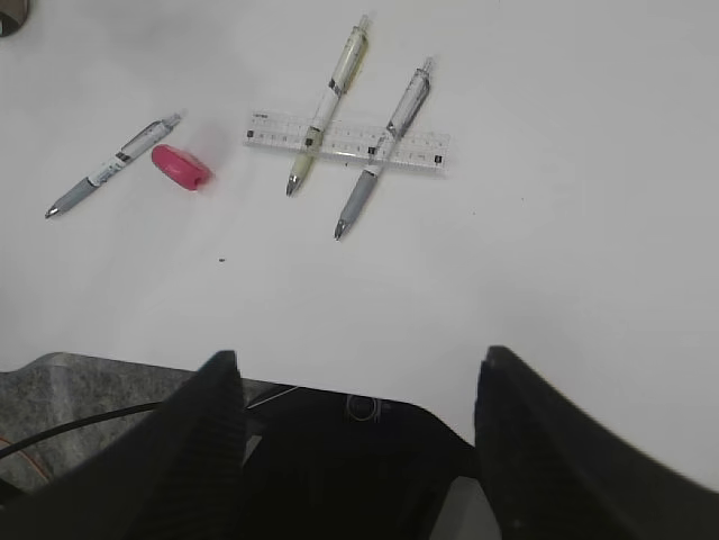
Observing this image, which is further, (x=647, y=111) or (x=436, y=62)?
(x=436, y=62)

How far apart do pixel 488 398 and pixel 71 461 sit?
1.466m

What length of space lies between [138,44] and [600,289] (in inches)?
16.78

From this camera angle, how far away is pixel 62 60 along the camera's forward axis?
1.675ft

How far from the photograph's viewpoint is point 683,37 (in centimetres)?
36.3

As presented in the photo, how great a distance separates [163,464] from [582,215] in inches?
13.52

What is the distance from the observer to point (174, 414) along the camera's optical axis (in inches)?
3.55

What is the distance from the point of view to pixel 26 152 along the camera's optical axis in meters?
0.510

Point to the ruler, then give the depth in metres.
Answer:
[351, 140], 0.414 metres

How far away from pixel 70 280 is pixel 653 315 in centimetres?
45.4

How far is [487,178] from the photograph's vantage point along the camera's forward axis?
389 millimetres

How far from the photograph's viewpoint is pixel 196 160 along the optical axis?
0.452m

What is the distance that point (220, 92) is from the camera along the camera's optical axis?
0.459 meters

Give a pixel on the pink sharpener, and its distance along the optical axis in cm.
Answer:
(180, 167), 42.3 cm

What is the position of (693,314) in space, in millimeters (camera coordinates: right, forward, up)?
(205, 343, -41)

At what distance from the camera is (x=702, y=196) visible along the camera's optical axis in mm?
349

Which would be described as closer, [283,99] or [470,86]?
[470,86]

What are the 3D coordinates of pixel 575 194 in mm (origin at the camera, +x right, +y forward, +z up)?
(143, 371, 36)

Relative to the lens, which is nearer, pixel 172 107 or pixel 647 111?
pixel 647 111
